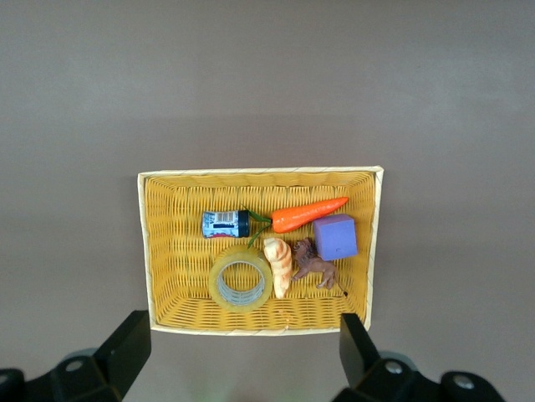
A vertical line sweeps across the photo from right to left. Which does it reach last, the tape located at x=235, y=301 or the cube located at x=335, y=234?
the tape
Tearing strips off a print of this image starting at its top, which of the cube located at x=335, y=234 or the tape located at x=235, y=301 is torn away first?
the cube
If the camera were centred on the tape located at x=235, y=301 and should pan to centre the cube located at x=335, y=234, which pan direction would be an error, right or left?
left
